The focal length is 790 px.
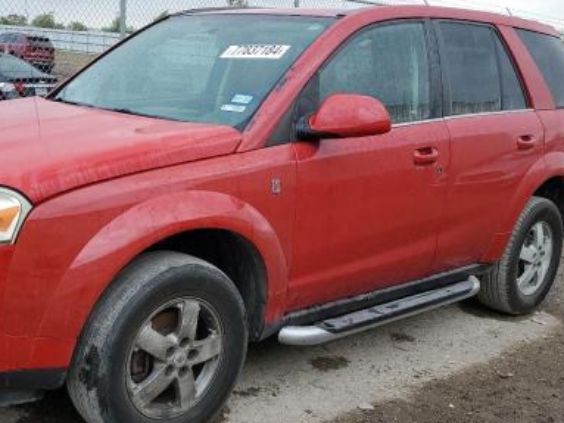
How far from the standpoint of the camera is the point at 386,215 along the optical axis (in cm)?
384

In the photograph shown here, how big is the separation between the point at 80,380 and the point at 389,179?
1752 mm

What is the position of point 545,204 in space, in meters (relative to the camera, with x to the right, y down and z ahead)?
(1.62, -0.04, 5.09)

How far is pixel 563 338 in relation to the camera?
16.4 ft

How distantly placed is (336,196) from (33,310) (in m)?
1.48

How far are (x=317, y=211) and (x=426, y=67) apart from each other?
1.19 m

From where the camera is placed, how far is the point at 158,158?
116 inches

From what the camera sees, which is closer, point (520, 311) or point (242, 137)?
point (242, 137)

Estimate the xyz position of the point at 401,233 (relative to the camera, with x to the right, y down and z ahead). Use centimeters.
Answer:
(58, 11, 397)

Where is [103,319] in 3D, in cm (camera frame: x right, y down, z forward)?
(-63, 38, 277)

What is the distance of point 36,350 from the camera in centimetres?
265

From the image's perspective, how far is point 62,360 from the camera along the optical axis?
2717 mm

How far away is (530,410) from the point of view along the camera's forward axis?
3.89 meters

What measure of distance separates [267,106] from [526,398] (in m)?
1.98

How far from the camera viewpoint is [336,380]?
3982 mm

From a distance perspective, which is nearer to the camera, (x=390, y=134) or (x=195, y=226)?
(x=195, y=226)

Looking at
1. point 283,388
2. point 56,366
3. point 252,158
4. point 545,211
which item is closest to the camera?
point 56,366

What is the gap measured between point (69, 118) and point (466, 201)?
2156 mm

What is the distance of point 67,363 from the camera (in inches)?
108

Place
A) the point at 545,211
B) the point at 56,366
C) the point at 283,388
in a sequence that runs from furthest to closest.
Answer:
the point at 545,211, the point at 283,388, the point at 56,366

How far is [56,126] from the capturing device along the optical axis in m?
3.21

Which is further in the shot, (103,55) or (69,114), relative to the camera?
(103,55)

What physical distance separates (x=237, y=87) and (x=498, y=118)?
1.75 meters
